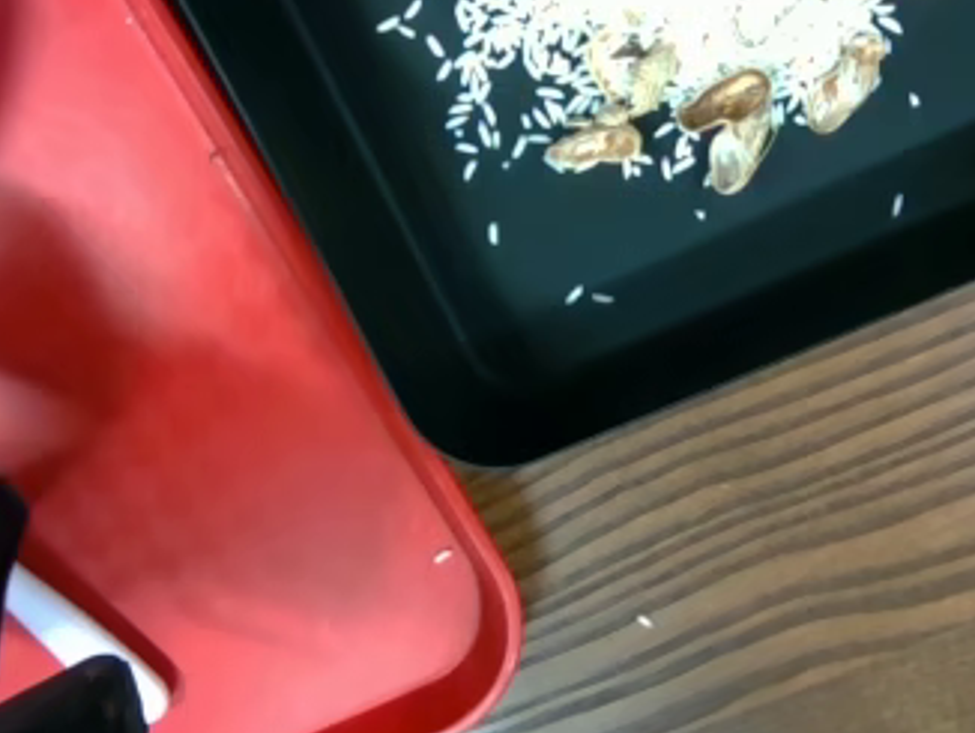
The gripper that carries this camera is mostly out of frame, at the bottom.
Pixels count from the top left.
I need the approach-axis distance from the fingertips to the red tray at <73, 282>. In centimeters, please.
19.7 cm

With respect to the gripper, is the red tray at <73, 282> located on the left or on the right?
left

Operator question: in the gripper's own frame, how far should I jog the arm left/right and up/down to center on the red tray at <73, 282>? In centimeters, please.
left 16.0 cm and down 3.0 cm

